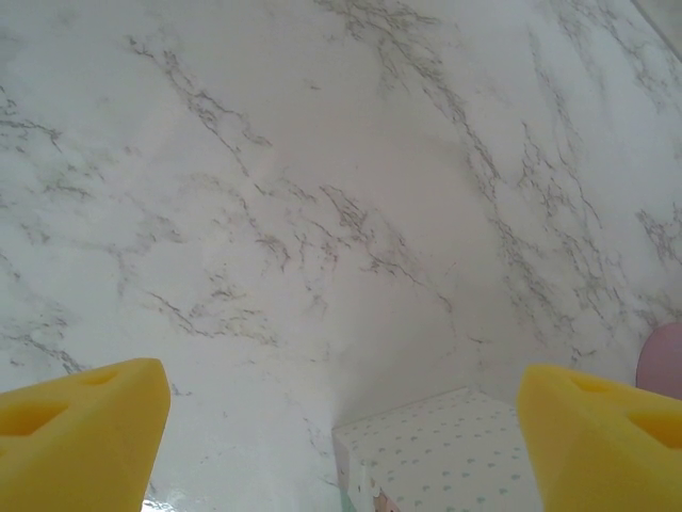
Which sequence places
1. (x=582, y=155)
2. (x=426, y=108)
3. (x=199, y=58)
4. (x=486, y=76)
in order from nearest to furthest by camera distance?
(x=199, y=58), (x=426, y=108), (x=486, y=76), (x=582, y=155)

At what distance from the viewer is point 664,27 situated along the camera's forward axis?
15.97 inches

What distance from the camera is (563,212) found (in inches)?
13.87

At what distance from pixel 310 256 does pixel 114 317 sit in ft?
0.392

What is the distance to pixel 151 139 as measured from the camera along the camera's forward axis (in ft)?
0.784

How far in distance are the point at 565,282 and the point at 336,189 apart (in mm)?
218

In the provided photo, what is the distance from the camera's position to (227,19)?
0.838 ft

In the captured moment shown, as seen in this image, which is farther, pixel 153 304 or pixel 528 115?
pixel 528 115

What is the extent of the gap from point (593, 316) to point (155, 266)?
356 millimetres

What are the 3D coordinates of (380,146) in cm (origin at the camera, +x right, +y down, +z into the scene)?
(2.9, -7.6, 29.2)

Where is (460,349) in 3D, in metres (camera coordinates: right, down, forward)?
(0.092, 0.071, 0.312)

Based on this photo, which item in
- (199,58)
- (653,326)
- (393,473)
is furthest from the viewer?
(653,326)

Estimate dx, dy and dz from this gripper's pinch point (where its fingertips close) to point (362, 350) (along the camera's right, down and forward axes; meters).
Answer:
(0.015, 0.035, 0.188)

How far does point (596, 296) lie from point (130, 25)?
407 millimetres

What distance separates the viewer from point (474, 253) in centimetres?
31.8

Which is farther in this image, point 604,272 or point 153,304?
point 604,272

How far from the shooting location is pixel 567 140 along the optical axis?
35.6 cm

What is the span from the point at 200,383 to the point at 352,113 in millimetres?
199

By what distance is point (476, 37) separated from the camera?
32.4cm

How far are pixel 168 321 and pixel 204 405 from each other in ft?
0.179

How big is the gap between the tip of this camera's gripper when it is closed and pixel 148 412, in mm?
42

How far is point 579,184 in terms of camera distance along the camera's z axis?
0.360m

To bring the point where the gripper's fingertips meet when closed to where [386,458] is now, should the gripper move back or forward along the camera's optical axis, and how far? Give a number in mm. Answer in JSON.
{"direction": "forward", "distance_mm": 138}

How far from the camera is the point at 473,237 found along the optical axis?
0.318 meters

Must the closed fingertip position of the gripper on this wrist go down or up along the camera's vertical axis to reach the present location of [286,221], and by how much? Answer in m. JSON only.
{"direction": "up", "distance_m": 0.051}

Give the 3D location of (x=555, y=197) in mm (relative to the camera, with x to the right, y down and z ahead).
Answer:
(184, -48, 350)

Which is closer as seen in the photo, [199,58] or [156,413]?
[156,413]
